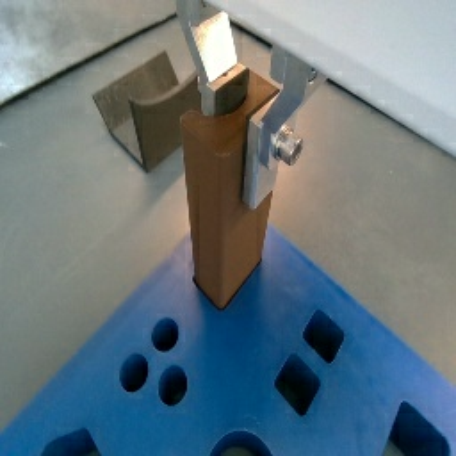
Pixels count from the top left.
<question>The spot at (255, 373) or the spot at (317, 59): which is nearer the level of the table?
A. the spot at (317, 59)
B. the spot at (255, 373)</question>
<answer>B</answer>
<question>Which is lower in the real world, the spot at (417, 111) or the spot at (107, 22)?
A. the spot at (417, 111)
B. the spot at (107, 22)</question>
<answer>B</answer>
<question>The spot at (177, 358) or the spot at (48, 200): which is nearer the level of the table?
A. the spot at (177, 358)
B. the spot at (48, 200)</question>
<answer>B</answer>
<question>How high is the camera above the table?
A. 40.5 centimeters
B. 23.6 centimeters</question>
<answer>B</answer>
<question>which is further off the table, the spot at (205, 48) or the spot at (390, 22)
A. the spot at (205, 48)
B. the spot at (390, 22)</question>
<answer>B</answer>
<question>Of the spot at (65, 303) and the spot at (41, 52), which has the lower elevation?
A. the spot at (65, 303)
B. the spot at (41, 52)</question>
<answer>A</answer>
